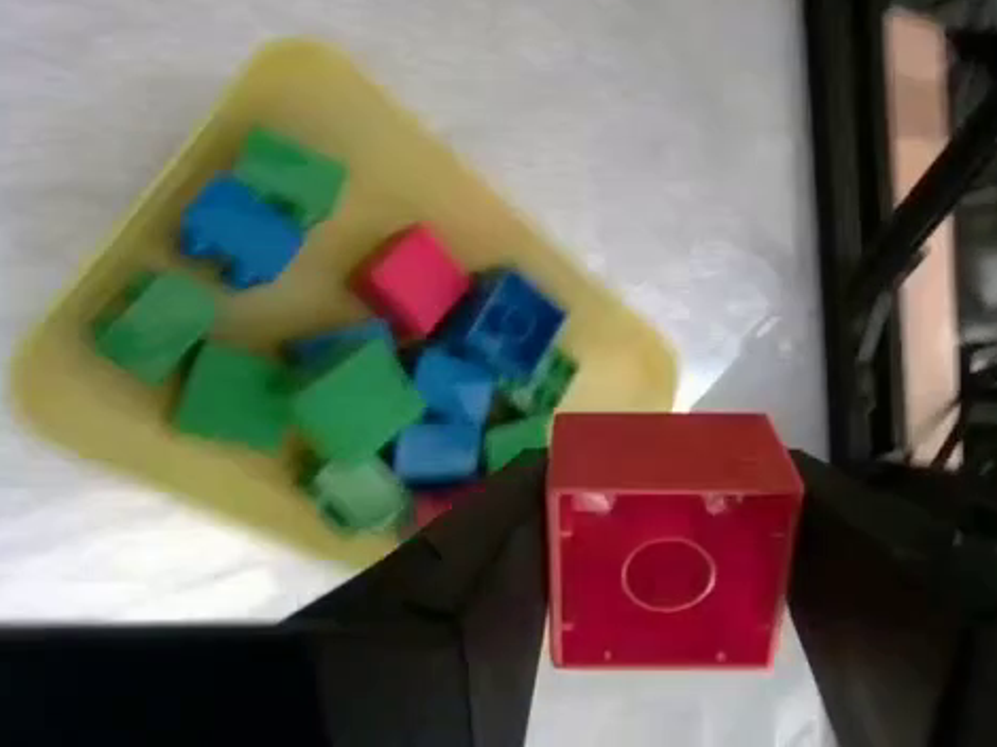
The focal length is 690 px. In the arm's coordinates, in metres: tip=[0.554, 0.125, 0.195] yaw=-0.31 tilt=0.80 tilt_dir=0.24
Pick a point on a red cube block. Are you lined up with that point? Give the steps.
Red cube block: pixel (669, 540)
Going straight down, the gripper lands at: (312, 433)
Gap right in the picture ≈ -0.012 m, after correcting for the viewing angle (in raw pixels, the point is right of the landing spot)
Gap up in the picture ≈ -0.004 m
Picture right, in the arm's axes = (cos(yaw), sin(yaw)) = (cos(-0.31), sin(-0.31)) = (0.952, -0.305)
Picture up, in the arm's axes = (-sin(yaw), cos(yaw)) = (0.305, 0.952)
Move = gap right × picture right + gap up × picture up = -0.012 × (0.952, -0.305) + (-0.004) × (0.305, 0.952) = (-0.013, 0.000) m
Goal = tip + move = (0.554, 0.125) + (-0.013, 0.000) = (0.541, 0.125) m
Length of the move = √((-0.013)² + 0.000²) = 0.013 m
Lined up (within 0.02 m)? 0.013 < 0.02, so yes
